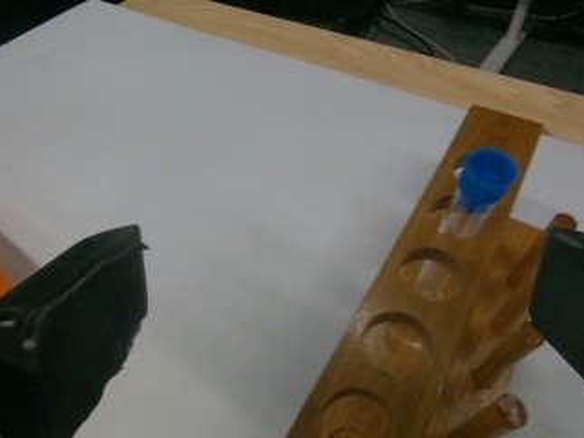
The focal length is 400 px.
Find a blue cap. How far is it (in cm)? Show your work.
Location: (490, 174)
Opposite edges: (477, 208), (496, 151)
Apparent size = sqrt((496 - 477)^2 + (208 - 151)^2) = 60 px
Physical size: about 2.0 cm
Distance from the camera = focal length * physical size / apparent size = 400 * 2.0 / 60 = 13.3 cm
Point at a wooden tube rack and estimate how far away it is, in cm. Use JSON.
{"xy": [398, 389], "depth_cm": 12.1}
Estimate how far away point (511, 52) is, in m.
1.44
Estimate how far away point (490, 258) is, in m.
0.15
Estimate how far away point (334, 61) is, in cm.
42.7
